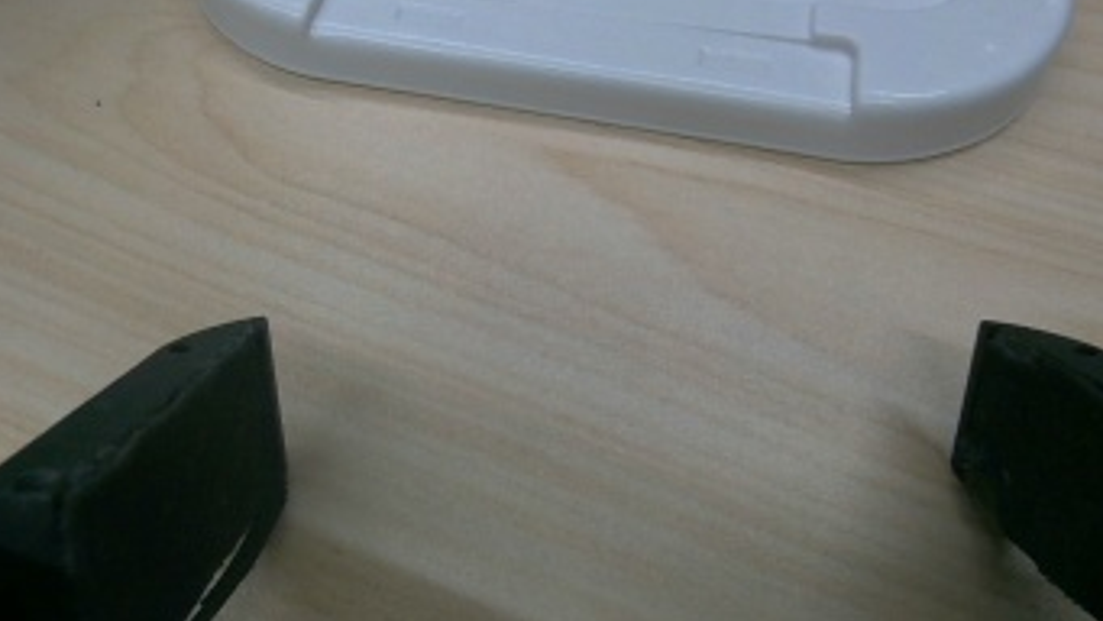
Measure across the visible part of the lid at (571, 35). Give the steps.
True span: about 14.8 cm
Opposite edges: (224, 35), (1062, 35)
Span in pixels = 1062 - 224 = 838 px
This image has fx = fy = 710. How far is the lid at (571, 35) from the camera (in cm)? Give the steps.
Depth = focal length * true span / span in pixels = 710 * 14.8 / 838 = 12.5 cm
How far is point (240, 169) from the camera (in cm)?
12.1
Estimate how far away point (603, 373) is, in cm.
10.3
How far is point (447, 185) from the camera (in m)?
0.119
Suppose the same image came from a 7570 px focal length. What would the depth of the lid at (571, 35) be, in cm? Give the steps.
Depth = focal length * true span / span in pixels = 7570 * 14.8 / 838 = 133.7 cm
